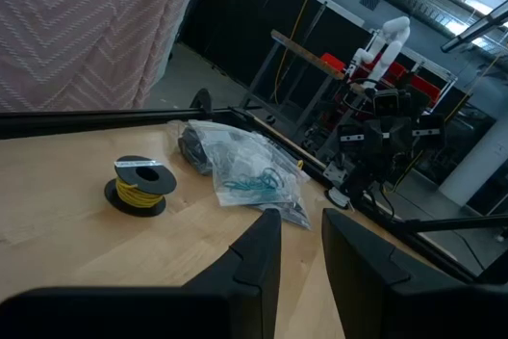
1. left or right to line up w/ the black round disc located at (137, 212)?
left
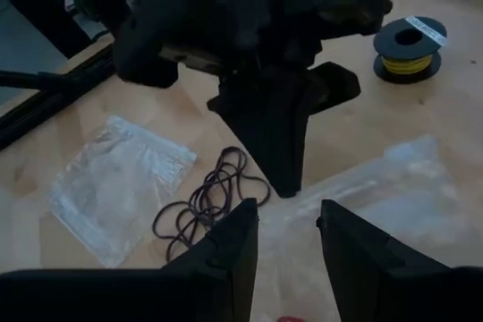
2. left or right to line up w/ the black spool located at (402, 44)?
right
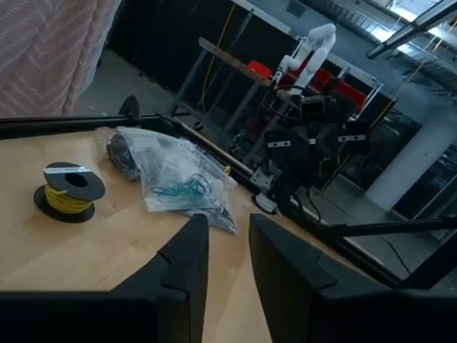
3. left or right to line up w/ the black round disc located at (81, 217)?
left
